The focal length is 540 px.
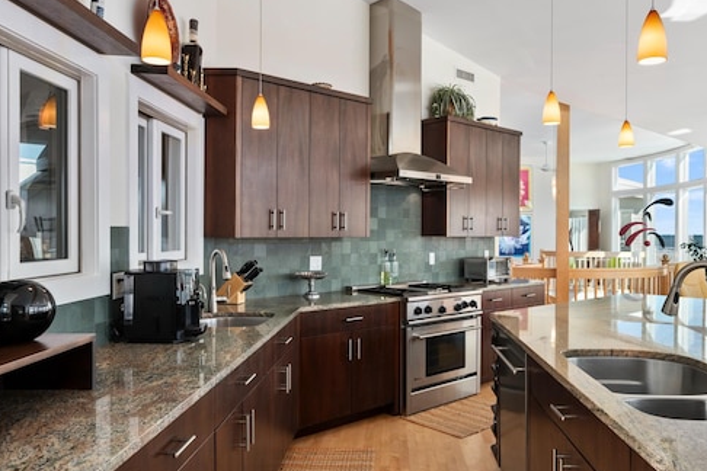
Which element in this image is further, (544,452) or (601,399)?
(544,452)

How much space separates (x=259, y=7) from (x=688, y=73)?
372cm

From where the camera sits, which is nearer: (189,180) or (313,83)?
(189,180)

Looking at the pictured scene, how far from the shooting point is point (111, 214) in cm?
246

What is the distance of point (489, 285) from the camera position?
4.92 meters

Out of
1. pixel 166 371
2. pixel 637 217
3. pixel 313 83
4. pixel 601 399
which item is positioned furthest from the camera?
pixel 637 217

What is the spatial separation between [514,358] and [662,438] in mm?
1330

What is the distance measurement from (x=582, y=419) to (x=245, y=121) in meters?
2.66

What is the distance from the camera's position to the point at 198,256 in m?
3.43

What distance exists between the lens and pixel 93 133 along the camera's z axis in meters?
2.32

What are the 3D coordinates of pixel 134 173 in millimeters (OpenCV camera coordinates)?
(-1026, -292, 2606)

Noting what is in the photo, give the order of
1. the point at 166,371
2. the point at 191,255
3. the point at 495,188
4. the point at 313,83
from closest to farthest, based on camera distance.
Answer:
the point at 166,371 < the point at 191,255 < the point at 313,83 < the point at 495,188

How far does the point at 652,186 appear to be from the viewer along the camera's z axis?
11210 millimetres

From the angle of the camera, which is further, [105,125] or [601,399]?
[105,125]

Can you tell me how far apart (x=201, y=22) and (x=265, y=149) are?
859 millimetres

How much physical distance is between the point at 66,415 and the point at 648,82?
541 cm

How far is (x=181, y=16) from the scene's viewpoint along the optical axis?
10.3 ft

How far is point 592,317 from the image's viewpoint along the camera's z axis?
2.88 metres

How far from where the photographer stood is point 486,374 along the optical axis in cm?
479

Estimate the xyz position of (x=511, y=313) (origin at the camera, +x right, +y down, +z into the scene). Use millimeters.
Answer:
(912, 449, 3072)

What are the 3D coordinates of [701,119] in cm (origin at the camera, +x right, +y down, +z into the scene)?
(403, -134, 602)

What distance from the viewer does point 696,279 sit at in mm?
5344

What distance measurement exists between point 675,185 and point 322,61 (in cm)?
888
